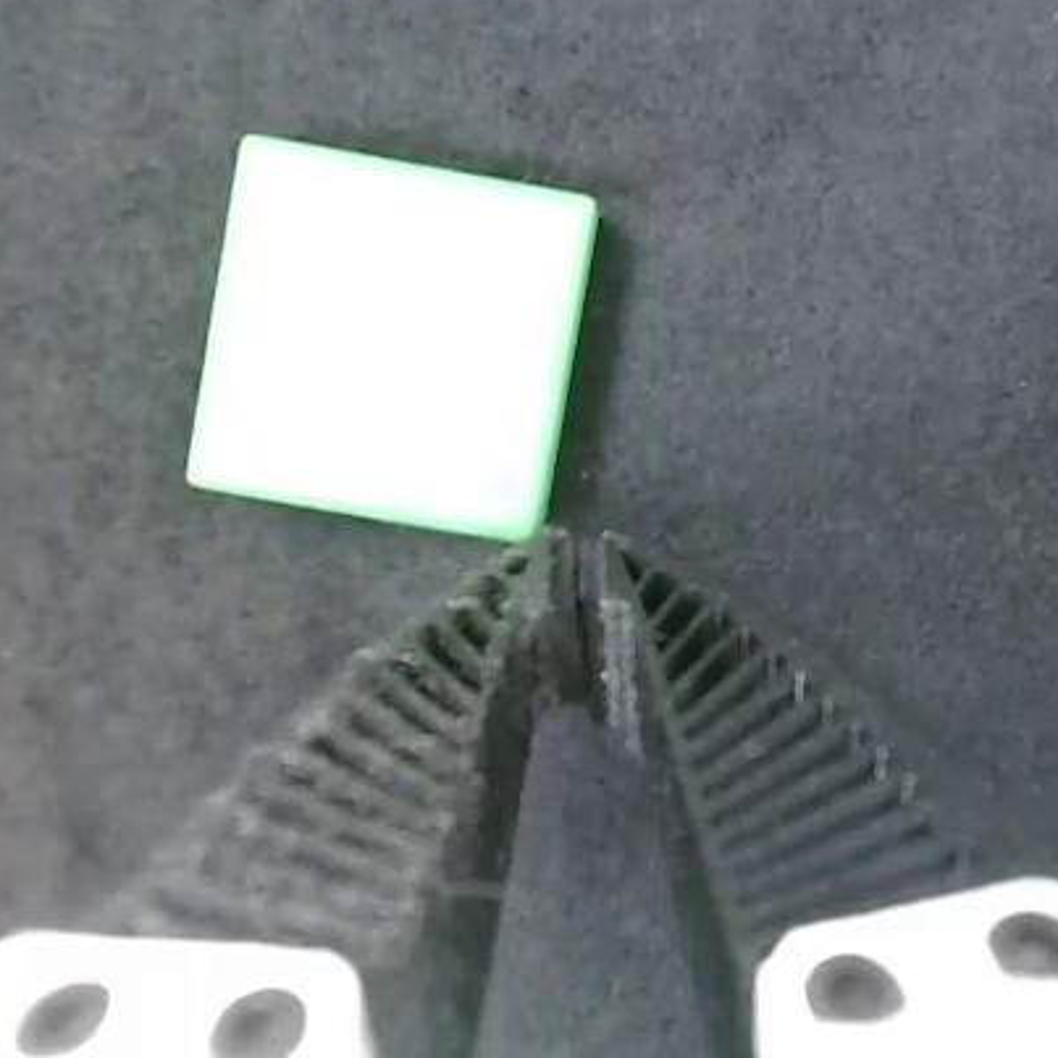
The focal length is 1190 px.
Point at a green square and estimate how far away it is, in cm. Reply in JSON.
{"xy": [395, 334], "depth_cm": 12.0}
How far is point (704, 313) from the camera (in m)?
0.130
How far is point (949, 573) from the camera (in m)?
0.132
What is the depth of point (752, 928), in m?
0.079
